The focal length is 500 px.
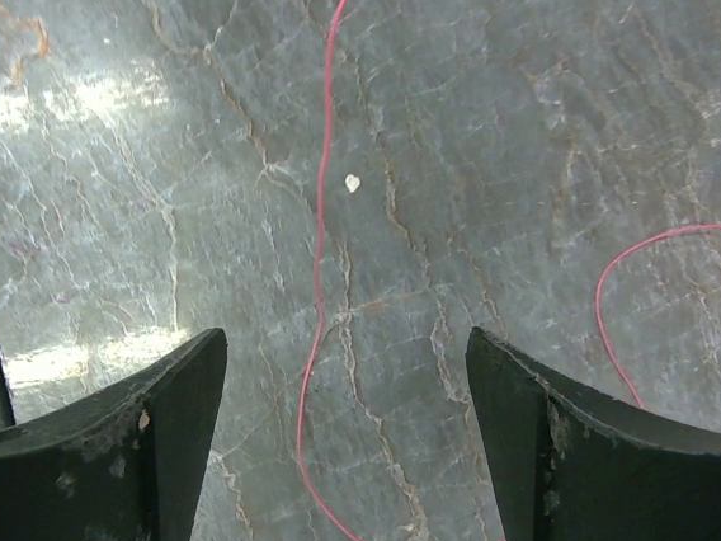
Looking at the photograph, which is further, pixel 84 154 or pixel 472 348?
pixel 84 154

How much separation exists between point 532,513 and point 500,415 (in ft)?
0.08

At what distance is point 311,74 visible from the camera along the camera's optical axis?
0.676 ft

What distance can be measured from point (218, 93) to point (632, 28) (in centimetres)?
19.0

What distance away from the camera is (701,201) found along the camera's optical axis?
9.58 inches

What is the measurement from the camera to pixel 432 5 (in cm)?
21.4

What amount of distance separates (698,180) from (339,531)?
0.780 feet

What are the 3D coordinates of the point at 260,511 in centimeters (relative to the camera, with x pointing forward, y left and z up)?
(21.1, 4.3, -10.4)

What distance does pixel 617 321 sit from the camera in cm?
23.8

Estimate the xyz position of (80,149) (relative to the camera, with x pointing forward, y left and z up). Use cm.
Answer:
(19.1, 10.9, 4.7)

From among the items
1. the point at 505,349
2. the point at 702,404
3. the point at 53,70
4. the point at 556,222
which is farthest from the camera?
the point at 702,404

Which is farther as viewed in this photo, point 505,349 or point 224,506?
point 224,506

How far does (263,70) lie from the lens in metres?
0.20

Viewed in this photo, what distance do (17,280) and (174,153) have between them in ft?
0.26

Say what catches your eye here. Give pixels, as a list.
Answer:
- red cable (317, 282)

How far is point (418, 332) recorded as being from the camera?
22.0 cm

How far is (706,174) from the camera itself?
24.3 centimetres

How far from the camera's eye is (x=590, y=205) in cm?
23.3
